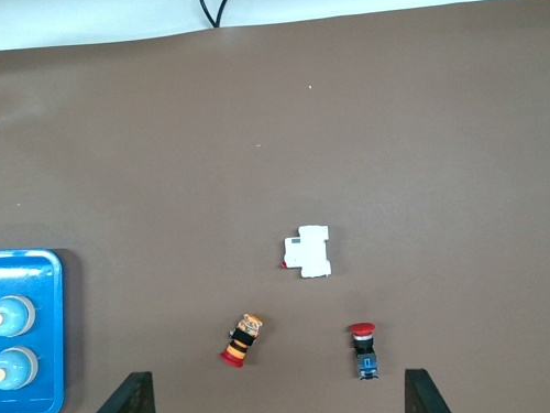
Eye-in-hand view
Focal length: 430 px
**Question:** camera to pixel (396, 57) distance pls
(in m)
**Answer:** 0.690 m

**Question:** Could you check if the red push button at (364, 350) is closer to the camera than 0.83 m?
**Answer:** yes

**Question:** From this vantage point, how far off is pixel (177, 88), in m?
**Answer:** 0.721 m

